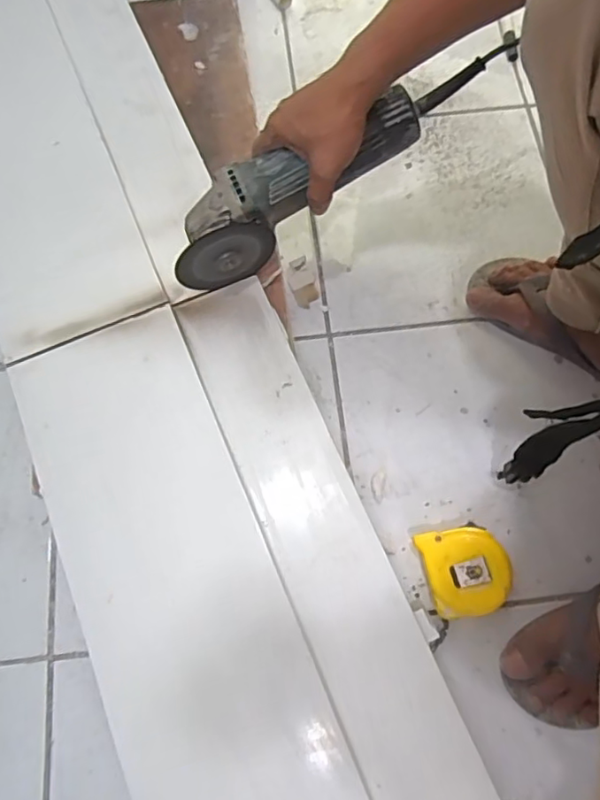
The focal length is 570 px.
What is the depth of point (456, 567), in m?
0.50
